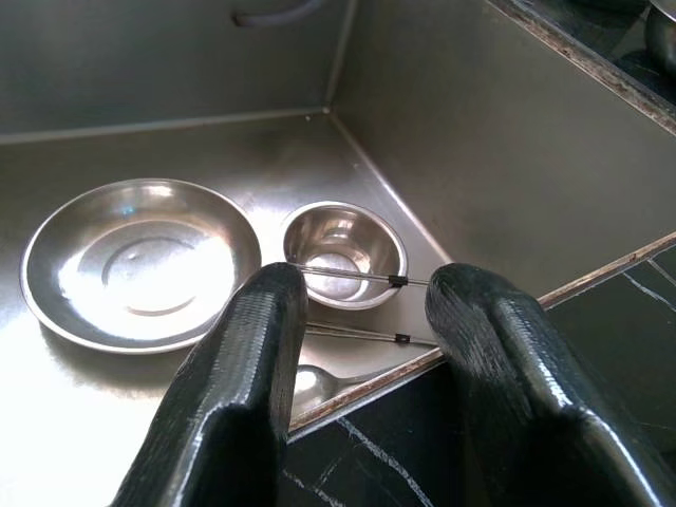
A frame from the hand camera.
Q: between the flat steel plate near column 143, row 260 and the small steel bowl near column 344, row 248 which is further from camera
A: the small steel bowl
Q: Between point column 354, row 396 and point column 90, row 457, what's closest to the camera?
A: point column 354, row 396
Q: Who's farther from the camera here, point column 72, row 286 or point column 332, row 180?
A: point column 332, row 180
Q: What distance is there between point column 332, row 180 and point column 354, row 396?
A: 17 inches
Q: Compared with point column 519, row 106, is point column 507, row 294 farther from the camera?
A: no
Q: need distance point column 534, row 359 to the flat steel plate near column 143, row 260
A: 15 inches
